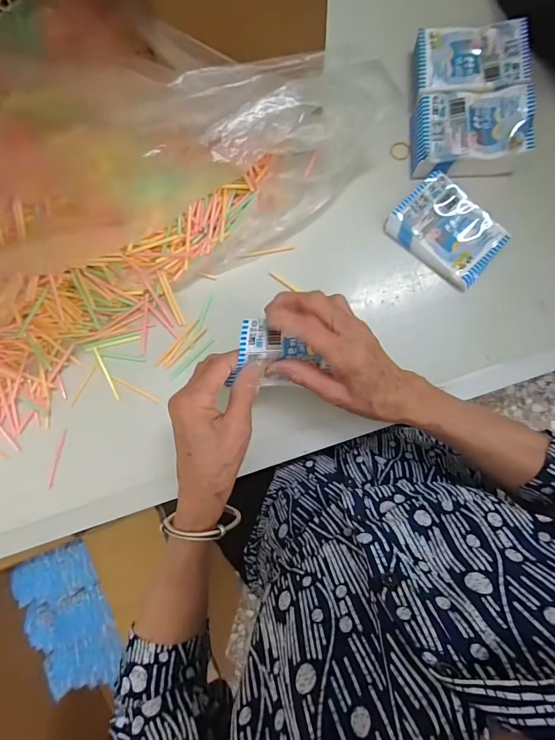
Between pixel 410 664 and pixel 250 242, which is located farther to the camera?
pixel 250 242

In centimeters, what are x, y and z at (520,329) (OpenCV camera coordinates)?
(37.9, -6.3, 58.9)

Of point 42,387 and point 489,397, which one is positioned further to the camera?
point 489,397

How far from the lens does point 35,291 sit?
0.390 metres

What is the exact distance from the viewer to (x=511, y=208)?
0.667 meters

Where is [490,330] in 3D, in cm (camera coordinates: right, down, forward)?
(35.9, -6.7, 63.6)

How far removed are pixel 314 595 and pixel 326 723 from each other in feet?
0.282

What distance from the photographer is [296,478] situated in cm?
47.1

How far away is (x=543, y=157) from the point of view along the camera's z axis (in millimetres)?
606

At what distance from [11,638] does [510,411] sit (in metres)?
1.166

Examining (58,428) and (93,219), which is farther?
(58,428)

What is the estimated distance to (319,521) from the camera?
0.365 meters

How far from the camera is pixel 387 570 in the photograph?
0.266 meters

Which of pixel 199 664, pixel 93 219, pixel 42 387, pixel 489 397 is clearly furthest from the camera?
pixel 489 397

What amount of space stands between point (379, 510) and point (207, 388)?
7.56 inches

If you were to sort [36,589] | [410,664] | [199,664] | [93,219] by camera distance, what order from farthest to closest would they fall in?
1. [36,589]
2. [93,219]
3. [199,664]
4. [410,664]

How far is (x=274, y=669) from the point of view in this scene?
0.862 feet

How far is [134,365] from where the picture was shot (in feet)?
1.354

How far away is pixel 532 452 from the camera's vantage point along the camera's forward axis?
1.047 feet

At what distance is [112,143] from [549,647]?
473mm

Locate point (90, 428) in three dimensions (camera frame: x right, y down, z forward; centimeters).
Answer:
(-20.4, 6.4, 41.0)

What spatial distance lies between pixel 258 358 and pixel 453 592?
207mm

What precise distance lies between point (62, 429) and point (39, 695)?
1.738 ft
